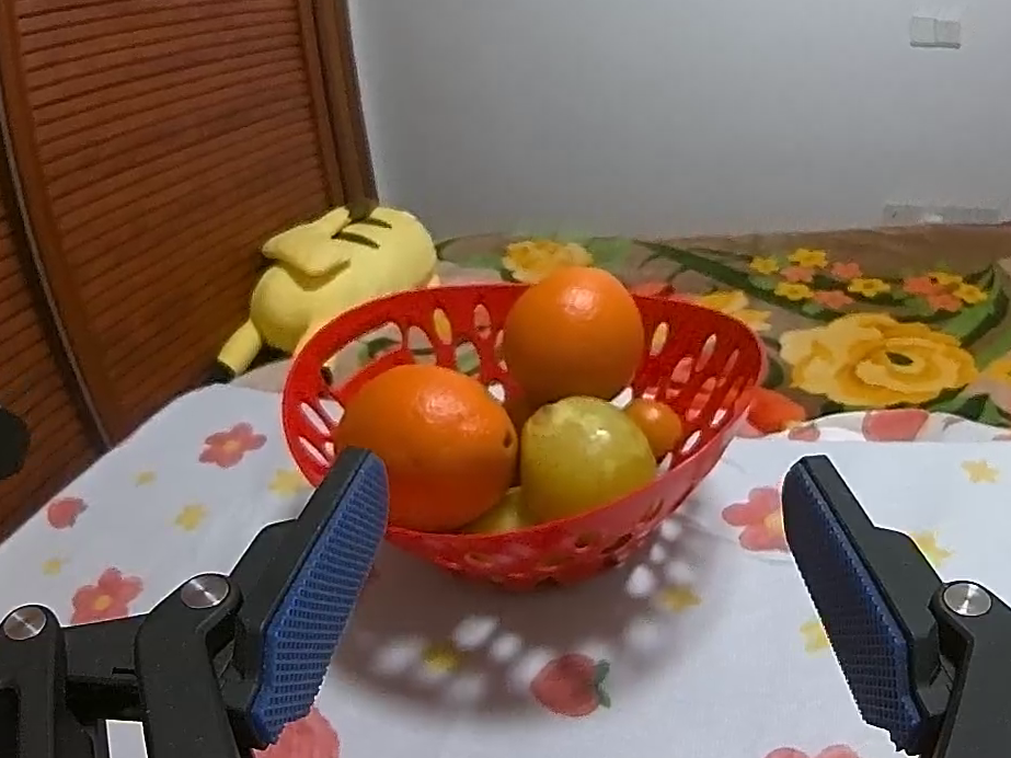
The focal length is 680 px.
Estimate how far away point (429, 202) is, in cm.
248.3
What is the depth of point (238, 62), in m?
1.033
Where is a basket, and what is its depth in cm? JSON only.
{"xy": [702, 363], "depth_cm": 37.5}
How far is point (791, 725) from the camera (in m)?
0.223
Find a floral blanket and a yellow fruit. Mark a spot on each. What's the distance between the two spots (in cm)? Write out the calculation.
Floral blanket: pixel (976, 322), depth: about 102.4 cm
Yellow fruit: pixel (587, 456), depth: about 27.3 cm
Difference across the image: about 67.5 cm
Depth difference = 102.4 - 27.3 = 75.1 cm
Distance = sqrt(difference across the image^2 + depth difference^2) = sqrt(67.5^2 + 75.1^2) = 101.0 cm
